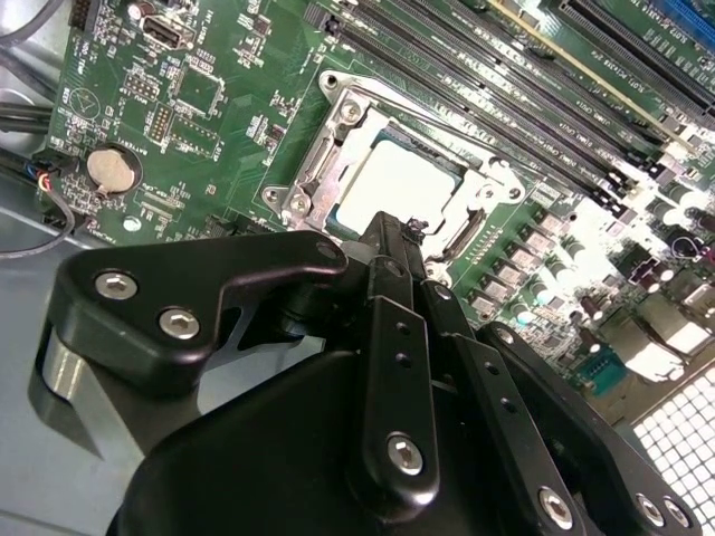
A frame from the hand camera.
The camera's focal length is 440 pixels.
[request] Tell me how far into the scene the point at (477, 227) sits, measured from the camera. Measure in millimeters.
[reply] 200 millimeters
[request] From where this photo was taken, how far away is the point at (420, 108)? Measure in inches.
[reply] 7.0 inches
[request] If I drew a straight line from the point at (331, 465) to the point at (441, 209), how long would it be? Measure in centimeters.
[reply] 14.6 centimeters
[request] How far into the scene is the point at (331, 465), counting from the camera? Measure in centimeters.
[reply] 6.5 centimeters
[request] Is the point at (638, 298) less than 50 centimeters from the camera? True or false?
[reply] true
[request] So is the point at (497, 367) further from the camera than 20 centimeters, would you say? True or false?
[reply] false
